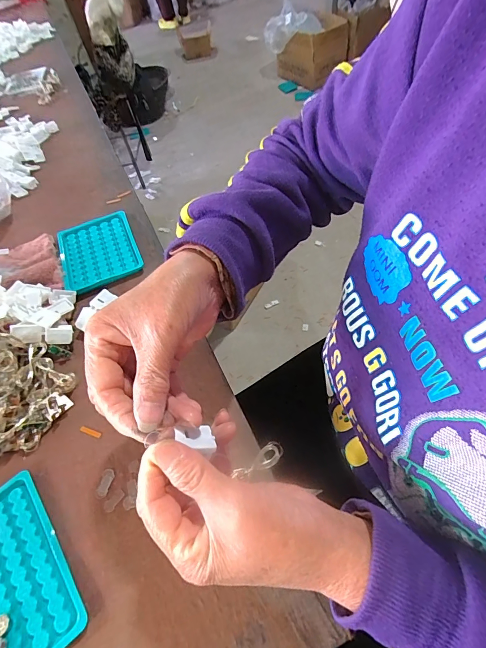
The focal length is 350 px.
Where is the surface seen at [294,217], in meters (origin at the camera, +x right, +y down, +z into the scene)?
(0.046, -0.096, 0.315)

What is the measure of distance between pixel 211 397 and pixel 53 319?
0.612ft

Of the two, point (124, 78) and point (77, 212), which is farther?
point (124, 78)

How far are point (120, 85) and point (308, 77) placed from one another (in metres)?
1.452

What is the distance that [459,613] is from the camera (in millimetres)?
179

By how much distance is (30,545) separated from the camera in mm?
266

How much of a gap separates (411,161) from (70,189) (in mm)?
540

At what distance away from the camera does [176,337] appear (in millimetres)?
205

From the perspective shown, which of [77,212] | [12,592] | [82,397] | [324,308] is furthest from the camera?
[324,308]

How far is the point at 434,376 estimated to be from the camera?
210mm

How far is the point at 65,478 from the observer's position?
11.59 inches

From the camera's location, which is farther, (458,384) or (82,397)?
(82,397)

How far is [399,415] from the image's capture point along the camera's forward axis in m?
0.225

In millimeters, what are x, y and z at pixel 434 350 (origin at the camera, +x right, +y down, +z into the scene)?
(115, 16, 210)

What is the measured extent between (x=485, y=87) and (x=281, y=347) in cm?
102.9

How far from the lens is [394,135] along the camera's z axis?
21.9 centimetres

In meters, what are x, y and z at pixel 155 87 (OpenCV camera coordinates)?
(-0.525, -1.408, 2.087)

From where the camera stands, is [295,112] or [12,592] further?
[295,112]

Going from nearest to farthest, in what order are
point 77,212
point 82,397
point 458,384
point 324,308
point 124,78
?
point 458,384, point 82,397, point 77,212, point 324,308, point 124,78

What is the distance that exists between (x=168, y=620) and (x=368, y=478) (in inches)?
7.16

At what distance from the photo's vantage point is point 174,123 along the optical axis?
85.73 inches

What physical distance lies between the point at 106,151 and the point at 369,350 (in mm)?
594

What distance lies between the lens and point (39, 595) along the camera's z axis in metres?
0.246
